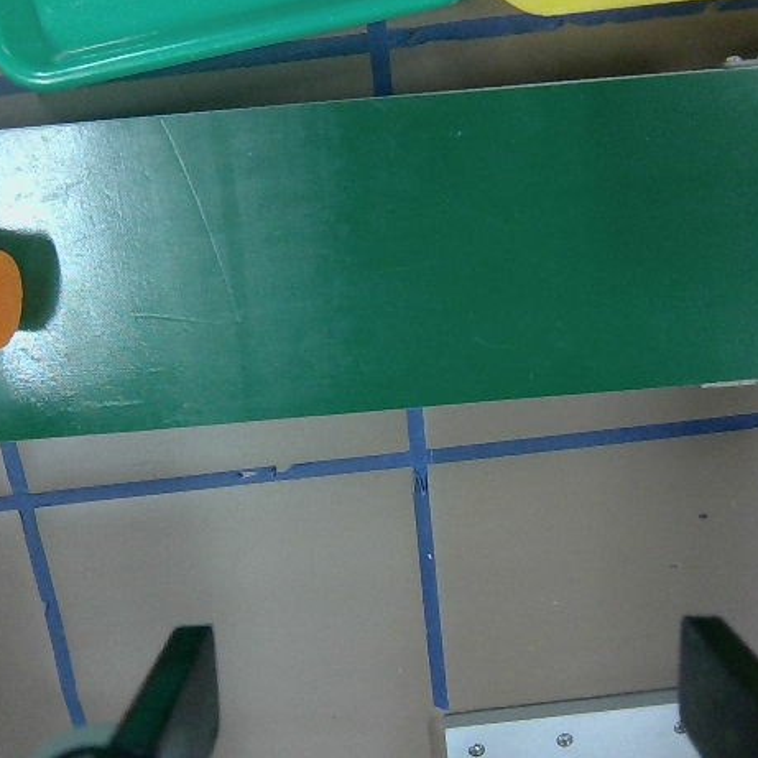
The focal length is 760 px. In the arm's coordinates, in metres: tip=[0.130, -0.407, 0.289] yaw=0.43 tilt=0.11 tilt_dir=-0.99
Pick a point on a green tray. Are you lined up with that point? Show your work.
Green tray: pixel (60, 27)
Spot straight below the gripper: (403, 383)
Offset right in the picture ≈ -0.172 m
Offset up in the picture ≈ 0.181 m
Picture right, in the arm's axes = (cos(yaw), sin(yaw)) = (cos(0.43), sin(0.43)) = (0.909, 0.417)
Picture up, in the arm's axes = (-sin(yaw), cos(yaw)) = (-0.417, 0.909)
Move = offset right × picture right + offset up × picture up = -0.172 × (0.909, 0.417) + 0.181 × (-0.417, 0.909) = (-0.232, 0.093) m
Goal = tip + move = (0.130, -0.407) + (-0.232, 0.093) = (-0.102, -0.314) m
Length of the move = √((-0.232)² + 0.093²) = 0.250 m
Lined up (within 0.02 m)? 0.250 ≥ 0.02, so no
